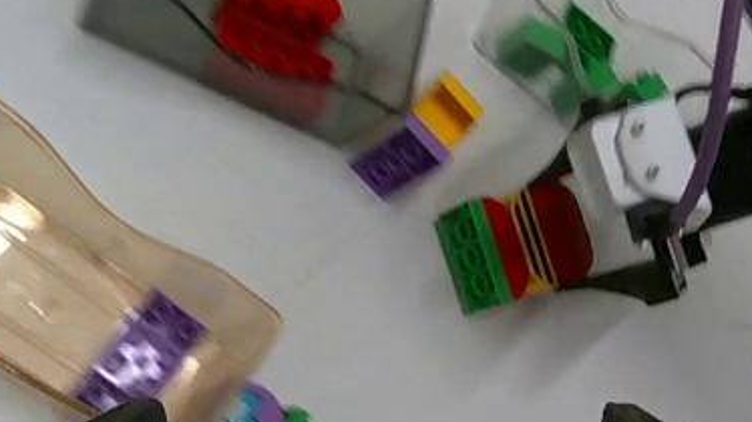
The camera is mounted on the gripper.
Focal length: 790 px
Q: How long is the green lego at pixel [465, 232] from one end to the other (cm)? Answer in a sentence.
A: I'd say 6.2 cm.
